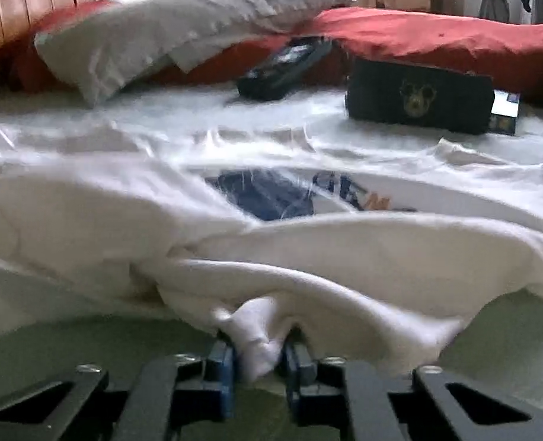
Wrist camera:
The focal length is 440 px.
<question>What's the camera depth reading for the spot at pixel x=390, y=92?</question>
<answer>about 22.1 in</answer>
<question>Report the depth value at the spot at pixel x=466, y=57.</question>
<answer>about 27.7 in</answer>
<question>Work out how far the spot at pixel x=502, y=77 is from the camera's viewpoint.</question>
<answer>about 26.8 in</answer>
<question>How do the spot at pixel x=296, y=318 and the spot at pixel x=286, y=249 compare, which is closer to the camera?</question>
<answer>the spot at pixel x=296, y=318</answer>
